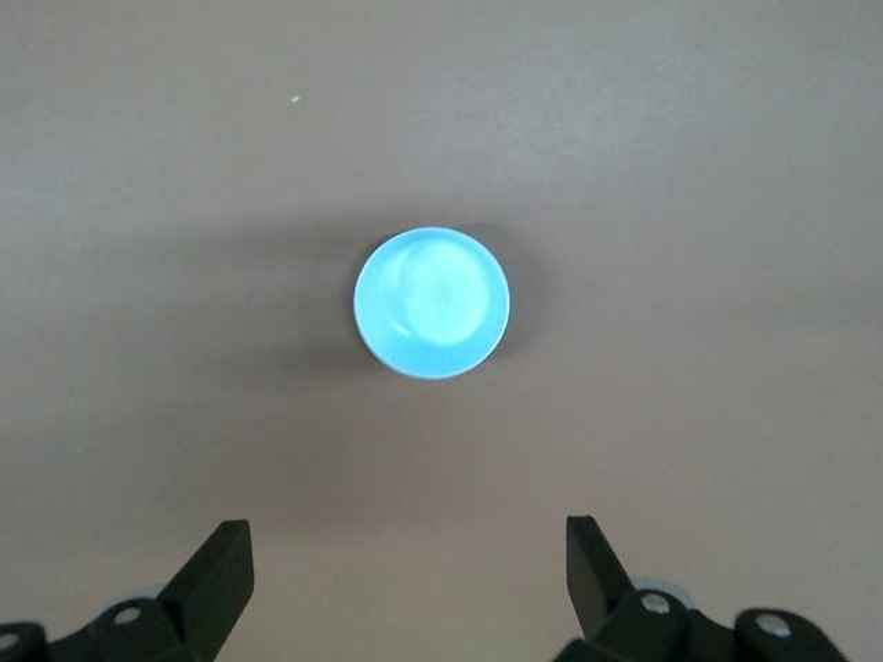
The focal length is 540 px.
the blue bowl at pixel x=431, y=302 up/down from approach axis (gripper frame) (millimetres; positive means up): +51
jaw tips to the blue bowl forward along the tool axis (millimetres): 303
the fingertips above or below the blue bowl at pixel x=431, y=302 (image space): below
